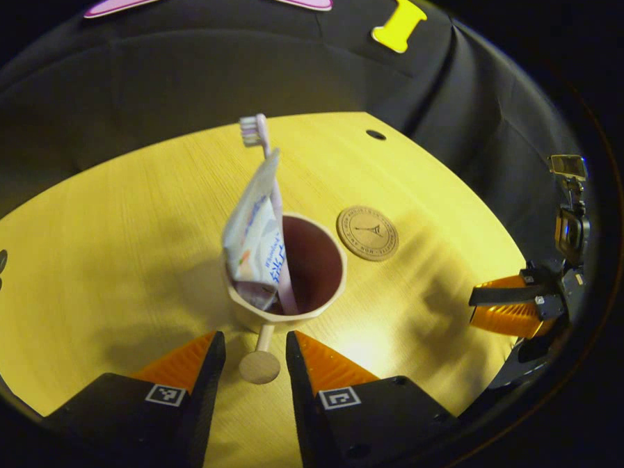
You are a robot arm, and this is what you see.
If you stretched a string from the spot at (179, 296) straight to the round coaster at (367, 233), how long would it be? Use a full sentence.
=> As the crow flies, the spot at (179, 296) to the round coaster at (367, 233) is 232 mm.
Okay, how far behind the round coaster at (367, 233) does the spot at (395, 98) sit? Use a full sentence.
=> The spot at (395, 98) sits deeper in the scene than the round coaster at (367, 233), by 253 mm.
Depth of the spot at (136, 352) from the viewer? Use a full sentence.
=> Along the camera's viewing axis, the spot at (136, 352) is 124 mm out.
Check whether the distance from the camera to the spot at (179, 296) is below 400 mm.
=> Yes.
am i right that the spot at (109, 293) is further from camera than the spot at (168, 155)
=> No.
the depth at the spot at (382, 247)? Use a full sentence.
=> The distance between the lens and the spot at (382, 247) is 277 mm.
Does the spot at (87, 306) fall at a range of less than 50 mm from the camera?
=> No.
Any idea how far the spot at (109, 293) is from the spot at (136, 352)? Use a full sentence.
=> A string stretched from the spot at (109, 293) to the spot at (136, 352) would measure 73 mm.
